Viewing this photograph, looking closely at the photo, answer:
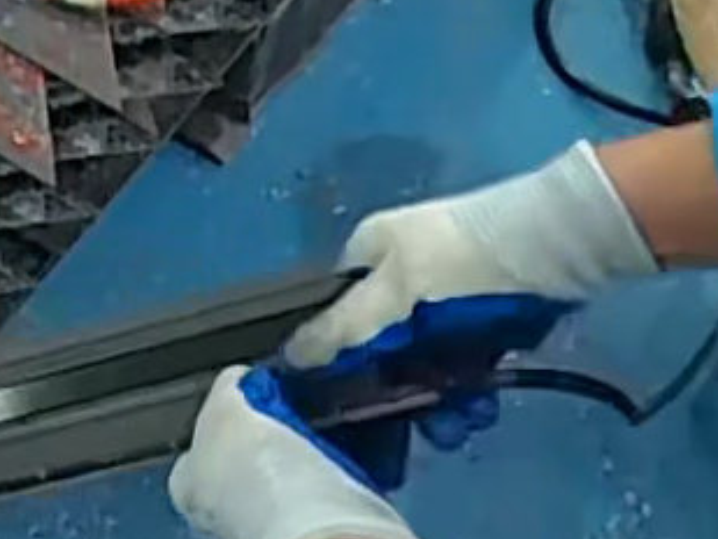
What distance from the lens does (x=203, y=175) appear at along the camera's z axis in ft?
3.147

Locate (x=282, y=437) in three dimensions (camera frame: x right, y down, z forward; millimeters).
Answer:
(-28, 59, 464)

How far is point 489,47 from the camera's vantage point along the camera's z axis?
1.038 m

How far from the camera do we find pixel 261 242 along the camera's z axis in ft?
3.073

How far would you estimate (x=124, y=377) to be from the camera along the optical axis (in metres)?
0.552

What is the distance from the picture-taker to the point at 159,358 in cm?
54.9

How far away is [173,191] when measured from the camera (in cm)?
94.4

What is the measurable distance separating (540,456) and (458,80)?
0.304m

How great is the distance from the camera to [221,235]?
928 mm

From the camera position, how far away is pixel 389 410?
0.516 m

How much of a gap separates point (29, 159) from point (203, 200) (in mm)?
296

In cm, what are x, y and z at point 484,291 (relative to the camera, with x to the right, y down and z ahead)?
(4.6, 0.8, 51.3)

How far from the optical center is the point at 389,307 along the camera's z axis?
1.675 ft

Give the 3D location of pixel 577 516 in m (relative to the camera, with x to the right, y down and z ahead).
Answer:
(0.134, 0.156, 0.864)
